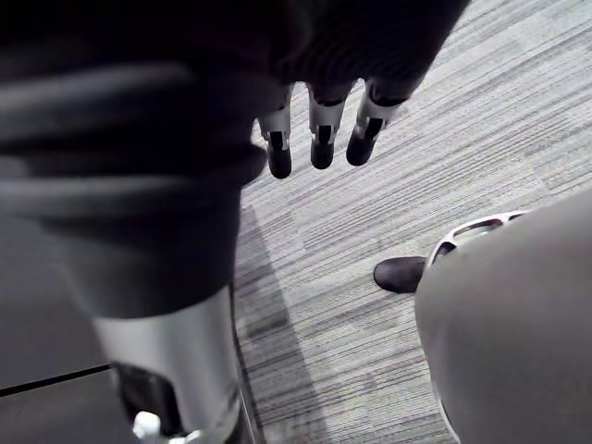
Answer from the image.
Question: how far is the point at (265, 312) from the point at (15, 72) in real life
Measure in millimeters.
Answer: 668 mm

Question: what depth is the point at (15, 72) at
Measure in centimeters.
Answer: 4.3 cm

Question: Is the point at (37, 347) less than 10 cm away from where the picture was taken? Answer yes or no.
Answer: no

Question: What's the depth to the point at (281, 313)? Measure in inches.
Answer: 26.0 in

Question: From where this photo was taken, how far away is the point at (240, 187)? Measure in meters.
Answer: 0.069 m

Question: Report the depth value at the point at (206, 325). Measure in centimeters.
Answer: 7.6 cm

